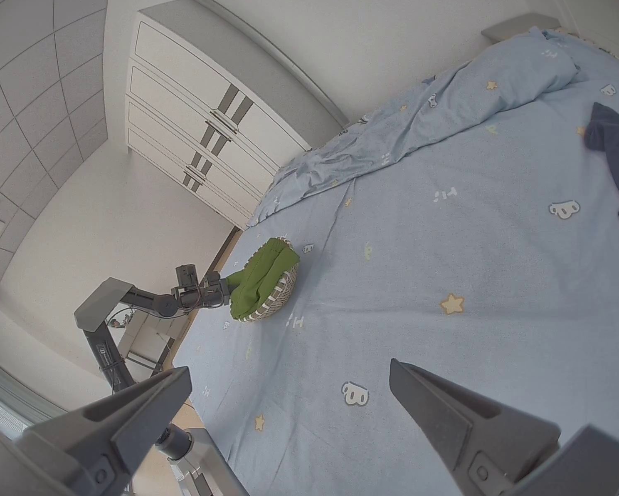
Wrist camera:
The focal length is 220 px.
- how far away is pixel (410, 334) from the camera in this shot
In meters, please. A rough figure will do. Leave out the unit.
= 0.30
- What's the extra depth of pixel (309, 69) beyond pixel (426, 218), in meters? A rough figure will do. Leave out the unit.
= 0.92
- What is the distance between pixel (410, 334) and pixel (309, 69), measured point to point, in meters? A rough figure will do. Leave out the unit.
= 1.77
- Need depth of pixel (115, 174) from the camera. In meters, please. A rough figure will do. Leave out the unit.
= 2.62
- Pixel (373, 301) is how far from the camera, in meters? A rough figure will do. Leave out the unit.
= 0.39
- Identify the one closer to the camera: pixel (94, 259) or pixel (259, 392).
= pixel (259, 392)
